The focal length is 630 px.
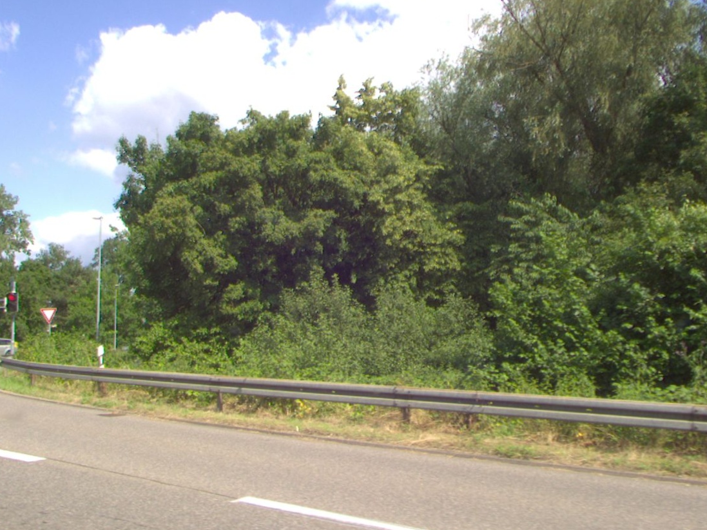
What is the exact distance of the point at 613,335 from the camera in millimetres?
11360

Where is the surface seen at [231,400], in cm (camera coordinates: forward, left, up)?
(1222, 242, -257)

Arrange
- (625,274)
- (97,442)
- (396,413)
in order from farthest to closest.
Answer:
(625,274), (396,413), (97,442)

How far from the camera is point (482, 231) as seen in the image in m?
27.5

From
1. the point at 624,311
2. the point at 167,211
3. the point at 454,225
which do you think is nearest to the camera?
the point at 624,311

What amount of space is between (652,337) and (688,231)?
208 cm

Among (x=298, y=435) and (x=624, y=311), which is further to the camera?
(x=624, y=311)

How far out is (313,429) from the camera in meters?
9.86

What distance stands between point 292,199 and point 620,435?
754 inches

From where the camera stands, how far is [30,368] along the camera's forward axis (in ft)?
54.3

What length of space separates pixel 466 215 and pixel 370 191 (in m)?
4.45

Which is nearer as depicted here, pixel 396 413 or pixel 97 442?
pixel 97 442

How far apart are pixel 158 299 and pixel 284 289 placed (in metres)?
7.05

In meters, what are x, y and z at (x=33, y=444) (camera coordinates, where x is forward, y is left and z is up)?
(8.19, 4.30, -2.30)

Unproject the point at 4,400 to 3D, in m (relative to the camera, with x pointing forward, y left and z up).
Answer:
(13.73, 7.83, -2.92)

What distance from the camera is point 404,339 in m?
20.5

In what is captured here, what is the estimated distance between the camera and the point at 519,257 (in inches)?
962

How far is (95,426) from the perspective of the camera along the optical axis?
10.2 m

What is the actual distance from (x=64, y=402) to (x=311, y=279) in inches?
458

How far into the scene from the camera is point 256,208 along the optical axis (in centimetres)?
2253

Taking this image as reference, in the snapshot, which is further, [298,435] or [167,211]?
[167,211]

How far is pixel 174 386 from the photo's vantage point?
1228cm

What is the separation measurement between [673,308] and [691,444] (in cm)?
451
